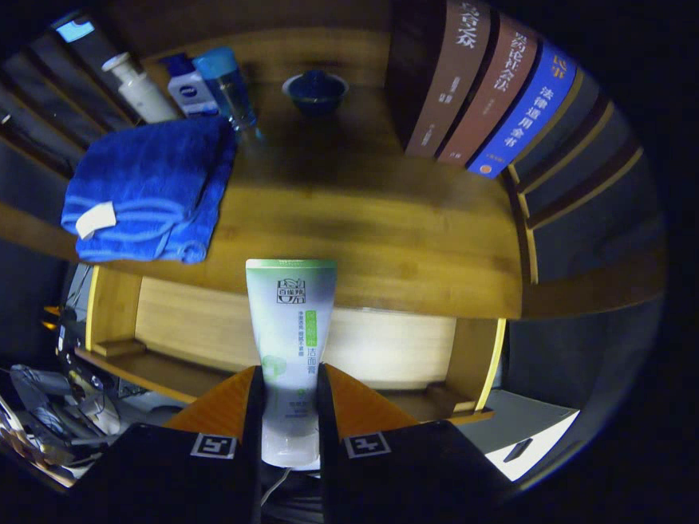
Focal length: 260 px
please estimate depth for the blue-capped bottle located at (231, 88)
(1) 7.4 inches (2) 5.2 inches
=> (1)
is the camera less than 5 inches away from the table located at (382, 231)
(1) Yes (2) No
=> (2)
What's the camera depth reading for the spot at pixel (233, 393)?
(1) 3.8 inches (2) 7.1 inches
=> (1)
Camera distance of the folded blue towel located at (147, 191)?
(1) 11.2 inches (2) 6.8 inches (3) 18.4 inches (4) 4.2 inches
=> (2)
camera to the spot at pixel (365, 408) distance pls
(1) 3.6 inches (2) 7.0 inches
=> (1)
